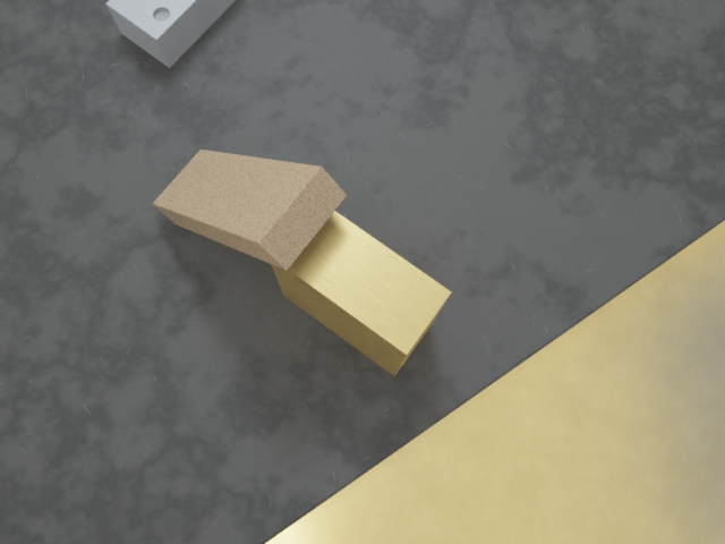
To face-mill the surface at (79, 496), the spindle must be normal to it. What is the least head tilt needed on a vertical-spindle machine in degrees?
0
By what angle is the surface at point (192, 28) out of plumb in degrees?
0
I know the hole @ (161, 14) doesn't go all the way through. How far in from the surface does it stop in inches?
0.2
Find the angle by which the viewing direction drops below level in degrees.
74
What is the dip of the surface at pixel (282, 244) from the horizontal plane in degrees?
44
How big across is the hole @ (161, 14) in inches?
0.5
